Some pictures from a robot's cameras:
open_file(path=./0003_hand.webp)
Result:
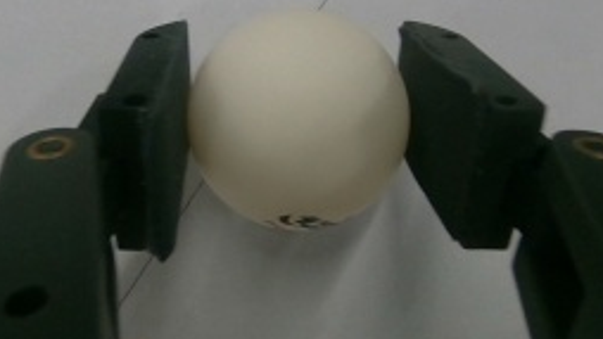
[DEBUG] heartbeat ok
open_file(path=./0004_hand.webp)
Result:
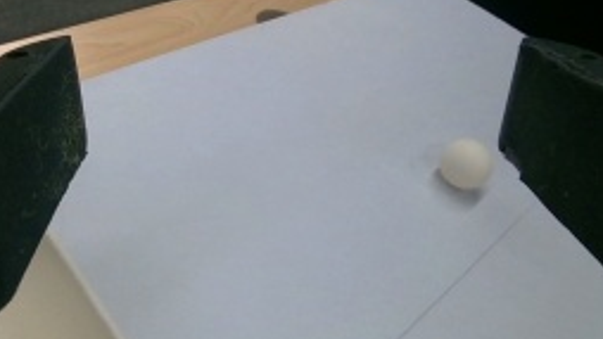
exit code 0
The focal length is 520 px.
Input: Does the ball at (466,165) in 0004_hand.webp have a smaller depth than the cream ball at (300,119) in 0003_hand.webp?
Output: No.
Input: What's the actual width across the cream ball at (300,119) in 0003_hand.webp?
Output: About 3.9 centimetres.
